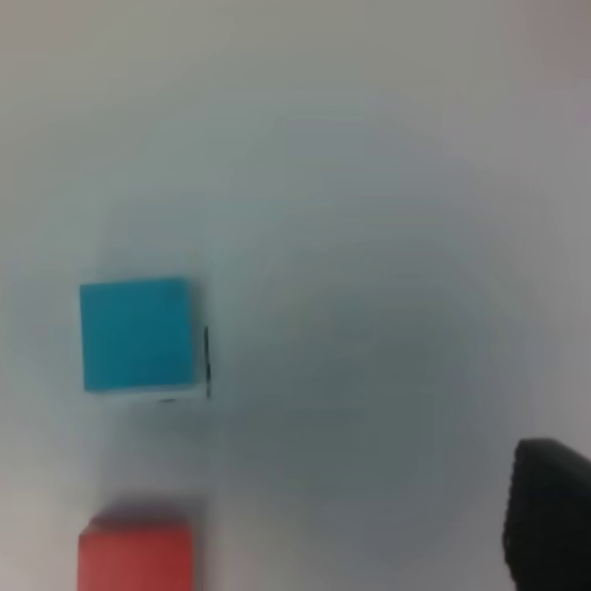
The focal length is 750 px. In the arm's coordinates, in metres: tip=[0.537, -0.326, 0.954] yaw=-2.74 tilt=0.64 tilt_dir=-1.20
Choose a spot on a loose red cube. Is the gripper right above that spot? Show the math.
Loose red cube: pixel (136, 555)
Where the gripper would land: (186, 483)
Gap right in the image ~ -0.018 m
Gap up in the image ~ -0.024 m
Image right, in the arm's axes = (cos(yaw), sin(yaw)) = (cos(-2.74), sin(-2.74)) = (-0.920, -0.391)
Image up, in the arm's axes = (-sin(yaw), cos(yaw)) = (0.391, -0.920)
Move = gap right * image right + gap up * image up = -0.018 * (-0.920, -0.391) + (-0.024) * (0.391, -0.920) = (0.007, 0.029) m
Target = tip + move = (0.537, -0.326) + (0.007, 0.029) = (0.544, -0.297) m
Length of the move = sqrt(0.007**2 + 0.029**2) = 0.030 m
Lined up (within 0.02 m)? 0.030 >= 0.02, so no
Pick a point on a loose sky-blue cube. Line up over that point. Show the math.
Loose sky-blue cube: pixel (136, 334)
Where the gripper would land: (186, 483)
Gap right in the image ~ -0.019 m
Gap up in the image ~ 0.052 m
Image right, in the arm's axes = (cos(yaw), sin(yaw)) = (cos(-2.74), sin(-2.74)) = (-0.920, -0.391)
Image up, in the arm's axes = (-sin(yaw), cos(yaw)) = (0.391, -0.920)
Move = gap right * image right + gap up * image up = -0.019 * (-0.920, -0.391) + 0.052 * (0.391, -0.920) = (0.038, -0.040) m
Target = tip + move = (0.537, -0.326) + (0.038, -0.040) = (0.575, -0.366) m
Length of the move = sqrt(0.038**2 + (-0.040)**2) = 0.055 m
Lined up before the move (within 0.02 m)? 0.055 >= 0.02, so no
